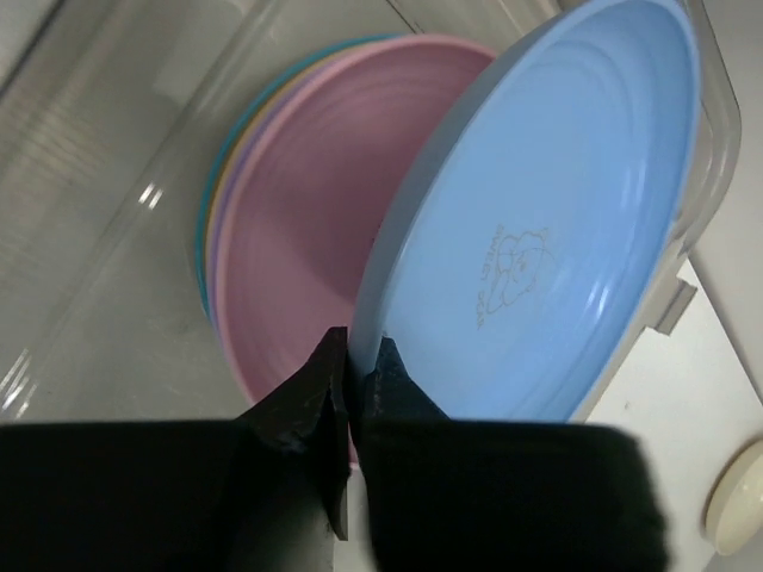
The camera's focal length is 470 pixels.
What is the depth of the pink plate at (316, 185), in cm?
19.3
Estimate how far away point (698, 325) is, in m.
0.502
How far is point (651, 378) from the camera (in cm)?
48.6
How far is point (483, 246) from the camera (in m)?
0.164
